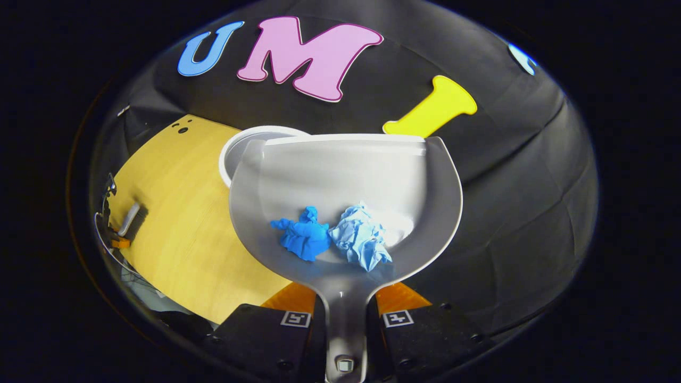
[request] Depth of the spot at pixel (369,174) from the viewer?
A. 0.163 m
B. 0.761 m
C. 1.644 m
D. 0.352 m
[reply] A.
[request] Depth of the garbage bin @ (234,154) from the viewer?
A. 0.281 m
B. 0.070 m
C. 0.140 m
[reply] A.
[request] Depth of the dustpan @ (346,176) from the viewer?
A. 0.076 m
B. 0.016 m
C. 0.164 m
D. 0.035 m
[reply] C.
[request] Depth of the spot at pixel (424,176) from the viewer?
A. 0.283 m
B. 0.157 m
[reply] B.
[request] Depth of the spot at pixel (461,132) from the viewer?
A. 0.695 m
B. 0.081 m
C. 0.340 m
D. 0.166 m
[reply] C.
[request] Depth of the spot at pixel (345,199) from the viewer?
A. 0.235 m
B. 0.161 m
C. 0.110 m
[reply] B.
